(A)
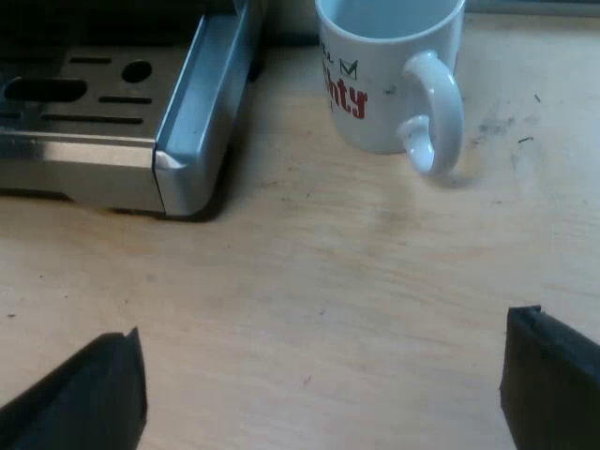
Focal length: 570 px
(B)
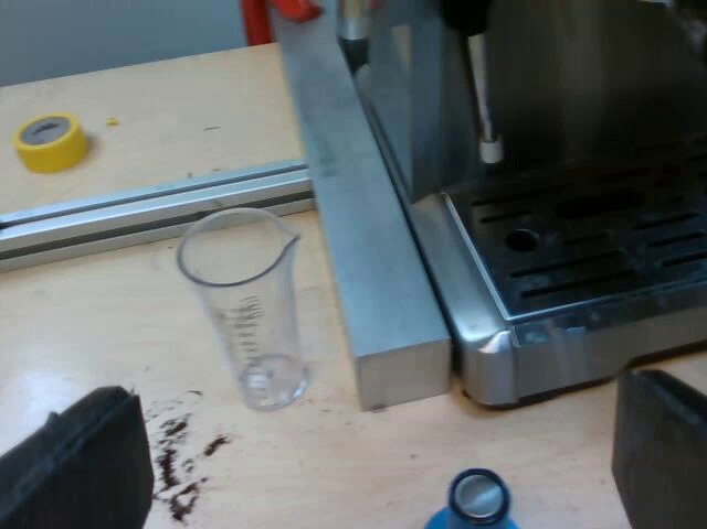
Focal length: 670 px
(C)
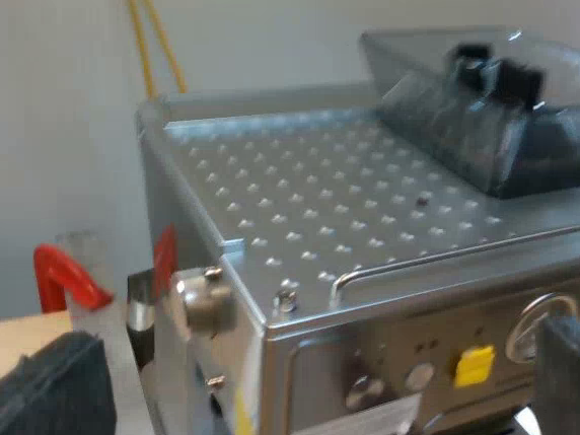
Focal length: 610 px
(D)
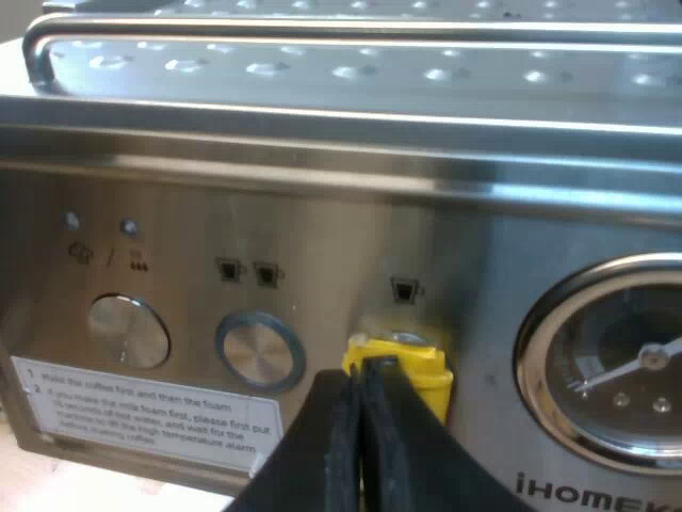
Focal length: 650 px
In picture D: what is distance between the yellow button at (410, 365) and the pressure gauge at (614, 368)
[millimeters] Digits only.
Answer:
36
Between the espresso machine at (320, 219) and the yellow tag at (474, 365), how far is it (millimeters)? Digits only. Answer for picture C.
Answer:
104
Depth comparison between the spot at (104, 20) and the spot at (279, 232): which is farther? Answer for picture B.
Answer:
spot at (104, 20)
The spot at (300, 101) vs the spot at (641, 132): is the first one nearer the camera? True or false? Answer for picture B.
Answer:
False
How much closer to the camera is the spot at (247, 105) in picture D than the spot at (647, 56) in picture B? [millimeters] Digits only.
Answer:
278
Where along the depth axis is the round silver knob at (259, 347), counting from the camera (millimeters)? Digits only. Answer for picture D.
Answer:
137
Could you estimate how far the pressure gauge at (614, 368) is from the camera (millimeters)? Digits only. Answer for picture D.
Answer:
115
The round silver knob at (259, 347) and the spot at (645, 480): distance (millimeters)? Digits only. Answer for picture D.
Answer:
80
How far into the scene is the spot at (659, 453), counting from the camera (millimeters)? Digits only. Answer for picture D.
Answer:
121
